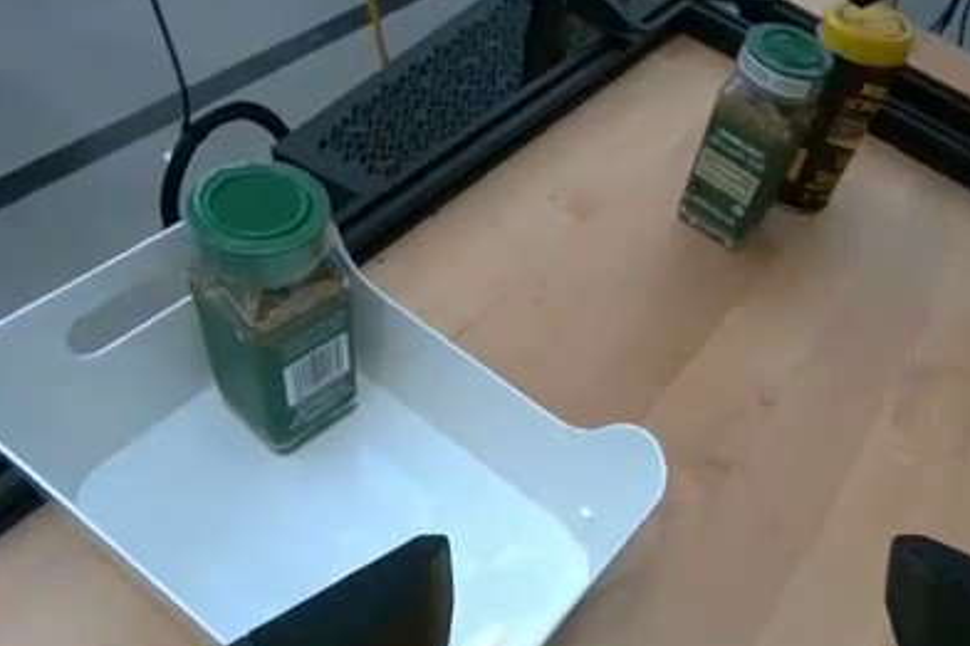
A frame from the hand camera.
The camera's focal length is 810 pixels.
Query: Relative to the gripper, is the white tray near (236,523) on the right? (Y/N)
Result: N.
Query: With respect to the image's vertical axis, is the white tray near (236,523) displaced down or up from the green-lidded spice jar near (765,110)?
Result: down
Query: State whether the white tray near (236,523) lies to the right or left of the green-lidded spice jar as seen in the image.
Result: left
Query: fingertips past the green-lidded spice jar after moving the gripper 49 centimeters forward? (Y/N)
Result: Y.
